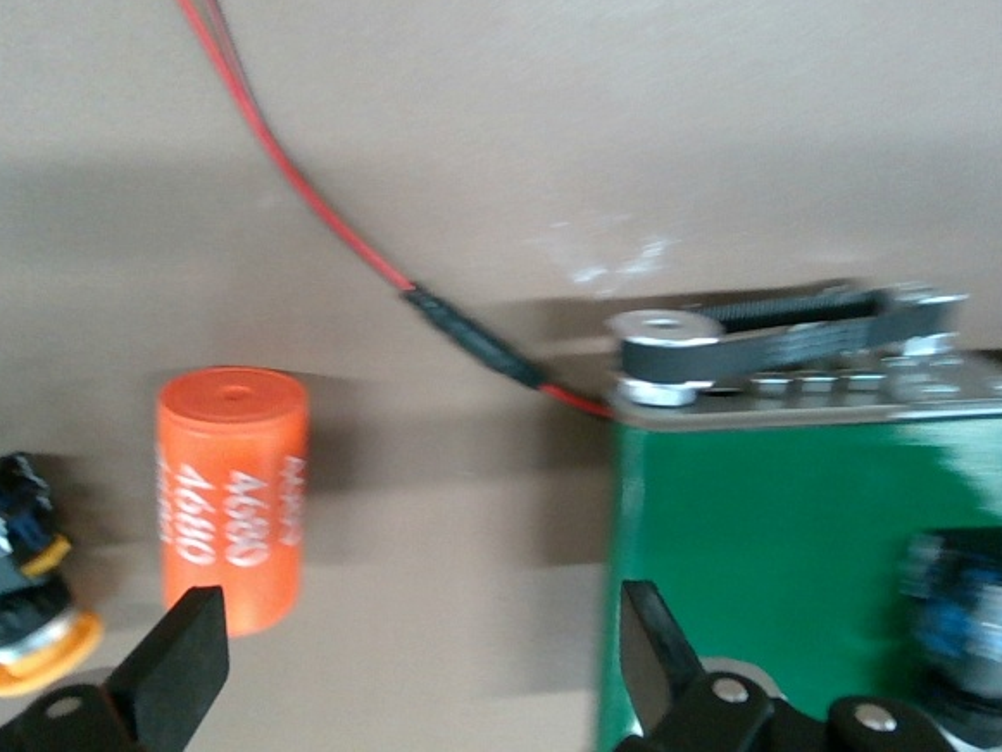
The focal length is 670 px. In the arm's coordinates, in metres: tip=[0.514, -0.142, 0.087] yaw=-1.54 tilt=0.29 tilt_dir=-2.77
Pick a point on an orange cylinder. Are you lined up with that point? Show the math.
Orange cylinder: pixel (231, 423)
Where the gripper would land: (415, 421)
Offset right in the image ≈ -0.056 m
Offset up in the image ≈ 0.024 m
Image right, in the arm's axes = (cos(yaw), sin(yaw)) = (cos(-1.54), sin(-1.54)) = (0.031, -1.000)
Image up, in the arm's axes = (-sin(yaw), cos(yaw)) = (1.000, 0.031)
Move = offset right × image right + offset up × image up = -0.056 × (0.031, -1.000) + 0.024 × (1.000, 0.031) = (0.022, 0.057) m
Target = tip + move = (0.514, -0.142) + (0.022, 0.057) = (0.536, -0.085) m
Distance to move = √(0.022² + 0.057²) = 0.061 m
Lined up (within 0.02 m)? 0.061 ≥ 0.02, so no
